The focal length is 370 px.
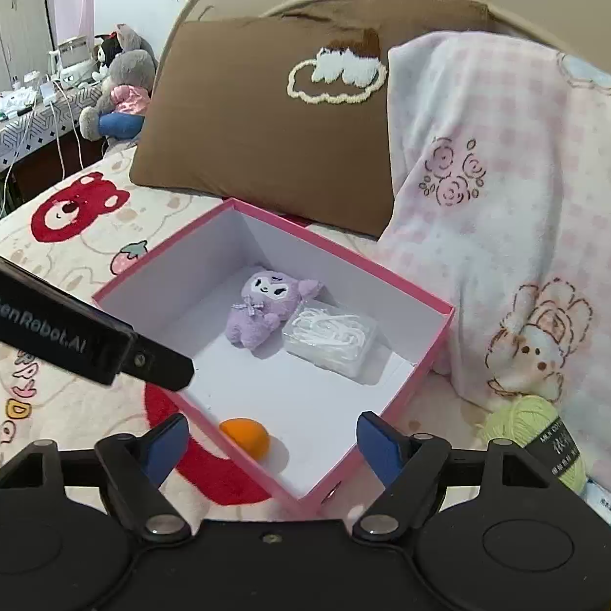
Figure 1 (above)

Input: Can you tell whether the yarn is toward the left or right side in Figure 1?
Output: right
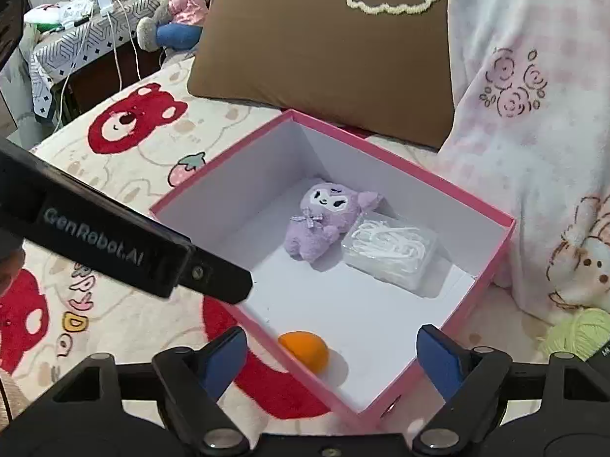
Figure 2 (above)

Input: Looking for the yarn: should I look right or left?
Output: right
